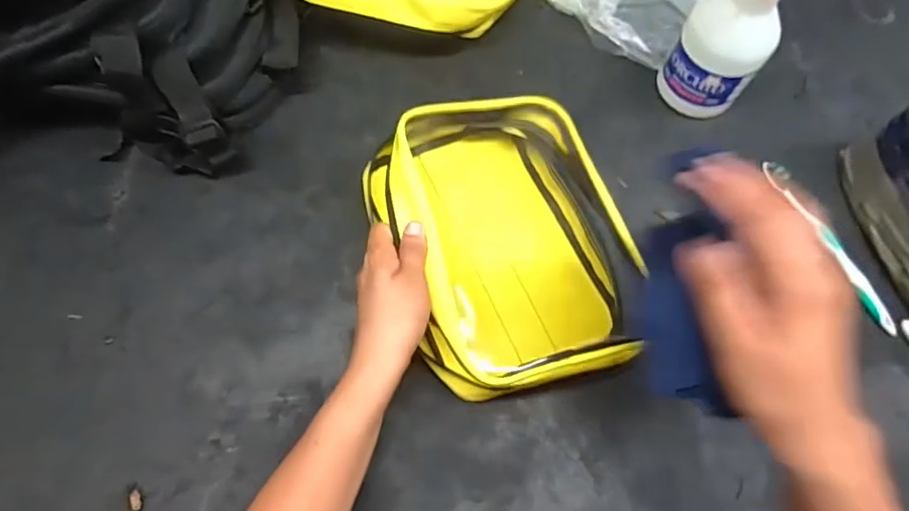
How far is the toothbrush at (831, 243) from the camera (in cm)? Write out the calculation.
Edges: (771, 161), (907, 335)
Real size parallel to the image plane ≈ 20.1 cm
Size in the image = √((907 - 771)² + (335 - 161)²) = 221 px
Focal length ≈ 520 px
Distance from the camera = focal length · real size / size in the image = 520 · 20.1 / 221 = 47.3 cm
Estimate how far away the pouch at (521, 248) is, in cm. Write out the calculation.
Edges: (451, 101), (560, 380)
Real size parallel to the image plane ≈ 25.2 cm
Size in the image = √((560 - 451)² + (380 - 101)²) = 300 px
Distance from the camera = focal length · real size / size in the image = 520 · 25.2 / 300 = 43.7 cm
